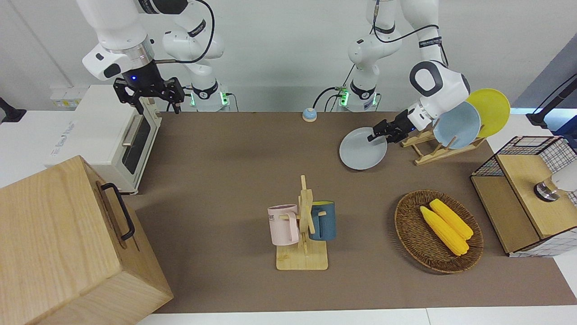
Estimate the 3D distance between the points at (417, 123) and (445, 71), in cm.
17.3
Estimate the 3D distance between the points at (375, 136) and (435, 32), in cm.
38.6
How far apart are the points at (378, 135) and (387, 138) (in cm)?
8.3
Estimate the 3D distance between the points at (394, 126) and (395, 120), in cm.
1.9
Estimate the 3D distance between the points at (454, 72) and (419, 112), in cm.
14.7
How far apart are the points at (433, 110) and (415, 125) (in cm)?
7.3
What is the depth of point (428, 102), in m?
0.88
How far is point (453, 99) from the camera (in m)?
0.84
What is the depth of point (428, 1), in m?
0.82
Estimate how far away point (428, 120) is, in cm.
90.1
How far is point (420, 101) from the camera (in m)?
0.90
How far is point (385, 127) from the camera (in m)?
0.96
